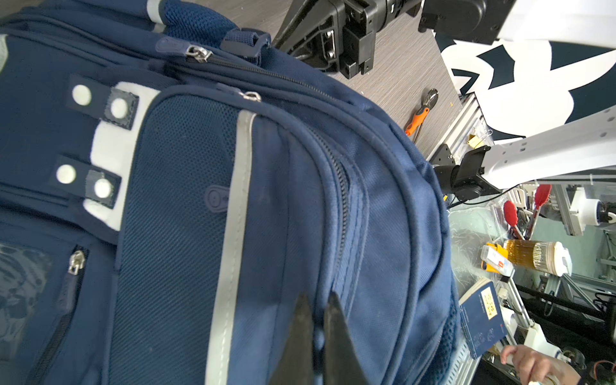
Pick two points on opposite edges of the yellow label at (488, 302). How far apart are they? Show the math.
Physical size ≈ 8.8 cm
Edges: (485, 289), (493, 317)
Apparent size = √((493 - 485)² + (317 - 289)²) = 29 px
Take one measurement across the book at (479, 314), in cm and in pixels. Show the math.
Physical size ≈ 19.2 cm
Edges: (472, 286), (489, 347)
Apparent size = √((489 - 472)² + (347 - 286)²) = 63 px
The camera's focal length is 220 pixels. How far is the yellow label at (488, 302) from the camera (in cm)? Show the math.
Depth = focal length × physical size / apparent size = 220 × 8.8 / 29 = 66.8 cm
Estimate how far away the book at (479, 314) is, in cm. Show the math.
Depth = focal length × physical size / apparent size = 220 × 19.2 / 63 = 67.0 cm
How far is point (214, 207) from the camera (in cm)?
11.4
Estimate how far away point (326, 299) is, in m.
0.084
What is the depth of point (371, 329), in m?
0.108
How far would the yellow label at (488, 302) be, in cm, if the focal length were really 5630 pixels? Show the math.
Depth = focal length × physical size / apparent size = 5630 × 8.8 / 29 = 1708.4 cm
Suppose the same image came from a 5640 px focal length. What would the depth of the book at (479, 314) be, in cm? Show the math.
Depth = focal length × physical size / apparent size = 5640 × 19.2 / 63 = 1718.9 cm
